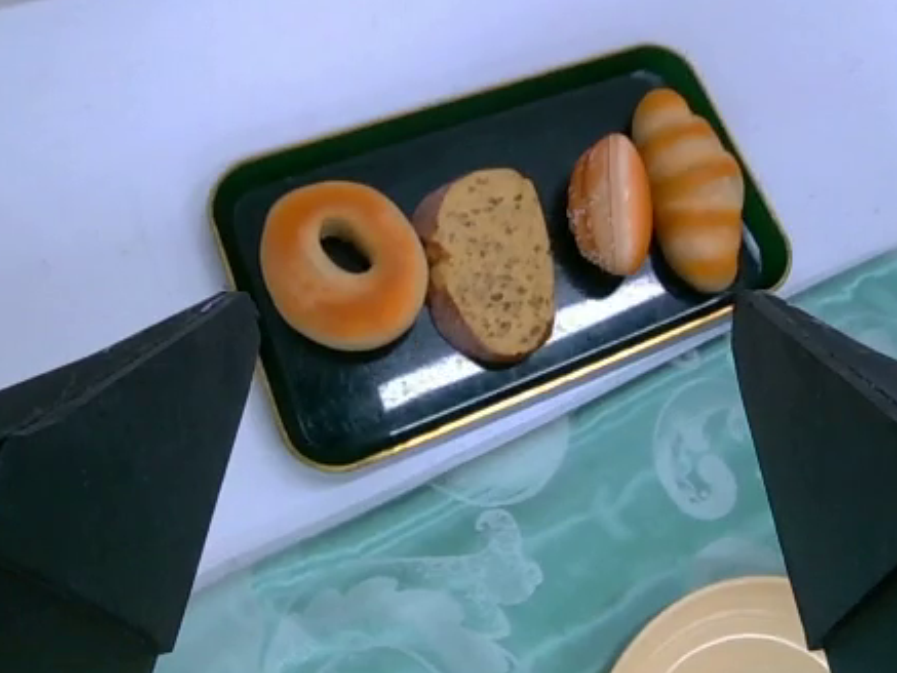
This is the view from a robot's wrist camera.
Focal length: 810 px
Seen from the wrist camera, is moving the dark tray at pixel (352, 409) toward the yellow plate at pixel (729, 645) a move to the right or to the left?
right

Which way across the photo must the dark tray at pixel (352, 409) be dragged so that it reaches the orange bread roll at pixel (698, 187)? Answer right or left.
right

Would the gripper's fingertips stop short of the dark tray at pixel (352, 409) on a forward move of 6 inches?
nope

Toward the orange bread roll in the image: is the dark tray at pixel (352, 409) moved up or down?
up

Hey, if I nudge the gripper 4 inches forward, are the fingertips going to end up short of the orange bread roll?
yep

